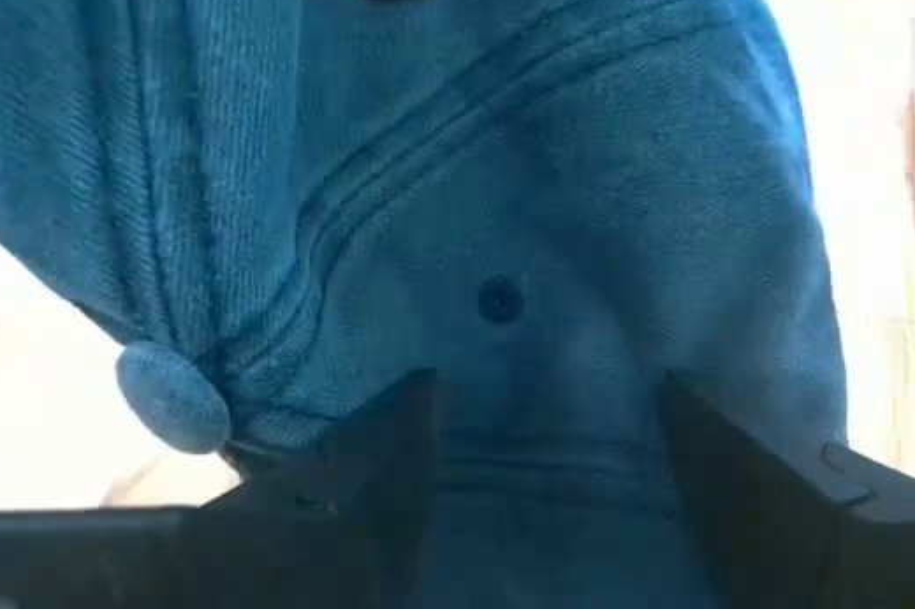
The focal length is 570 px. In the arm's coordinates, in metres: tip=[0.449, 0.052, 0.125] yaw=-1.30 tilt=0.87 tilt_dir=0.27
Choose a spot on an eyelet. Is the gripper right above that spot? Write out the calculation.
Eyelet: at (498, 301)
Spot straight below the gripper: (557, 395)
Gap right in the picture ≈ -0.011 m
Gap up in the picture ≈ 0.017 m
Picture right, in the arm's axes = (cos(yaw), sin(yaw)) = (cos(-1.30), sin(-1.30)) = (0.267, -0.964)
Picture up, in the arm's axes = (-sin(yaw), cos(yaw)) = (0.964, 0.267)
Move = gap right × picture right + gap up × picture up = -0.011 × (0.267, -0.964) + 0.017 × (0.964, 0.267) = (0.013, 0.015) m
Goal = tip + move = (0.449, 0.052) + (0.013, 0.015) = (0.462, 0.067) m
Length of the move = √(0.013² + 0.015²) = 0.01985 m
Lined up (within 0.02 m)? 0.01985 < 0.02, so yes
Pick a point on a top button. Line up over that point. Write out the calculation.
Top button: at (175, 398)
Spot straight below the gripper: (557, 395)
Gap right in the picture ≈ -0.068 m
Gap up in the picture ≈ -0.004 m
Picture right, in the arm's axes = (cos(yaw), sin(yaw)) = (cos(-1.30), sin(-1.30)) = (0.267, -0.964)
Picture up, in the arm's axes = (-sin(yaw), cos(yaw)) = (0.964, 0.267)
Move = gap right × picture right + gap up × picture up = -0.068 × (0.267, -0.964) + (-0.004) × (0.964, 0.267) = (-0.022, 0.064) m
Goal = tip + move = (0.449, 0.052) + (-0.022, 0.064) = (0.427, 0.116) m
Length of the move = √((-0.022)² + 0.064²) = 0.068 m
Lined up before the move (within 0.02 m)? 0.068 ≥ 0.02, so no
